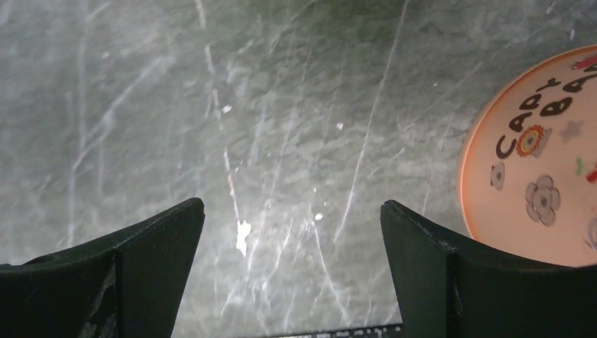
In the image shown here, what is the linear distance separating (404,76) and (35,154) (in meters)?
0.383

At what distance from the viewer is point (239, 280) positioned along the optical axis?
1.104ft

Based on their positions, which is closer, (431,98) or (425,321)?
(425,321)

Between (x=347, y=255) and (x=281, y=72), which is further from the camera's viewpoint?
(x=347, y=255)

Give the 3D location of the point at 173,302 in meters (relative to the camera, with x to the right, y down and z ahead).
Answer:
(-0.048, 0.052, 0.119)

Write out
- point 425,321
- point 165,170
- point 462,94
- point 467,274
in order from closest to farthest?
point 467,274
point 425,321
point 462,94
point 165,170

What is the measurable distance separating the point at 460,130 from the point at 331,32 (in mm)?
157

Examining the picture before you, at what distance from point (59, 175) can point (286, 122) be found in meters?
0.246

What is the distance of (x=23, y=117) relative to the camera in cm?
31.5

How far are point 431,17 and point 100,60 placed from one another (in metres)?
0.319

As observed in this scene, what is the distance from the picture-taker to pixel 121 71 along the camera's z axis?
11.86 inches

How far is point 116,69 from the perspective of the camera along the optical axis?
30.1 cm

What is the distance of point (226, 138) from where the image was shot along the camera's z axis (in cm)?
30.8

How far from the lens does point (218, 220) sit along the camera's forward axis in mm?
325

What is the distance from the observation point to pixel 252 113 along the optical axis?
30.2 centimetres

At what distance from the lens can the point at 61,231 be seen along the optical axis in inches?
13.23

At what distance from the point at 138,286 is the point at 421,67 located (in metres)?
0.286

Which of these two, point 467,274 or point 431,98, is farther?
point 431,98

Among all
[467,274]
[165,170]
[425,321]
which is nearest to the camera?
[467,274]

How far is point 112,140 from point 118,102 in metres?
0.039

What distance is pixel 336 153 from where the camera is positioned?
306 mm

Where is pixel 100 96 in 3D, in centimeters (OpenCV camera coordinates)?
(-19.8, -7.2, 30.7)

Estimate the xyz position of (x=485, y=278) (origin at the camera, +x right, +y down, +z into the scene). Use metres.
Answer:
(0.040, 0.023, 0.064)
